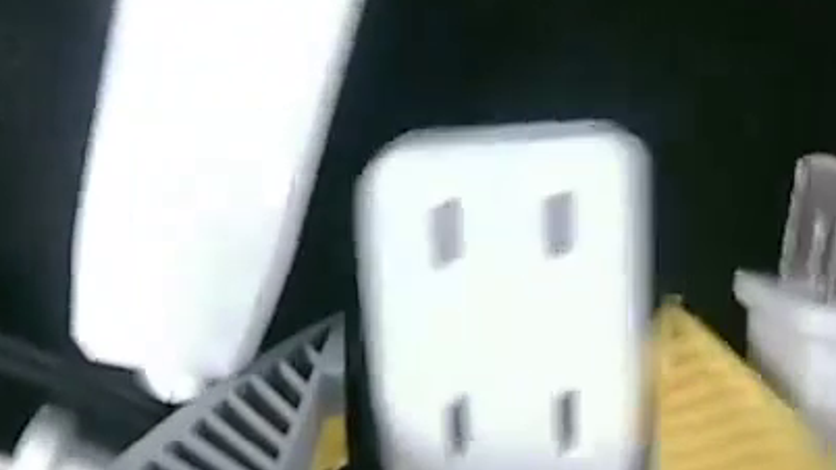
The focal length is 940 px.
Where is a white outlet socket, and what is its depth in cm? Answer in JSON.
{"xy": [502, 335], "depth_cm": 10.2}
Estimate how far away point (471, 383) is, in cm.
10.3
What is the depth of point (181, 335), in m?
0.097
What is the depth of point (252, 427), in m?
0.101
